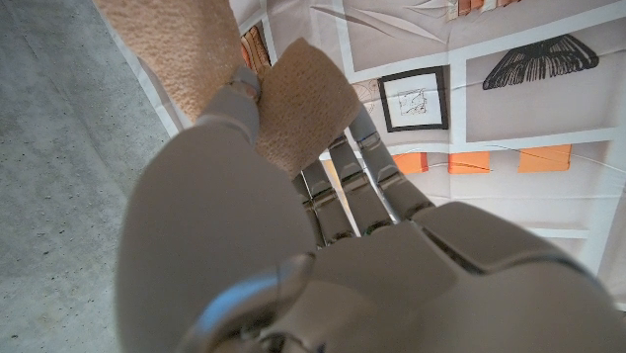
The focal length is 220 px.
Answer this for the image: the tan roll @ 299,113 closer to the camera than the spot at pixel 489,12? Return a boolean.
True
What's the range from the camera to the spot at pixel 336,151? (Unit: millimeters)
138
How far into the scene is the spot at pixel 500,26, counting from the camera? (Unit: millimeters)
308
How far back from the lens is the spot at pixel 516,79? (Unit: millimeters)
324
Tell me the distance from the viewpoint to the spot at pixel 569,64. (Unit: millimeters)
297
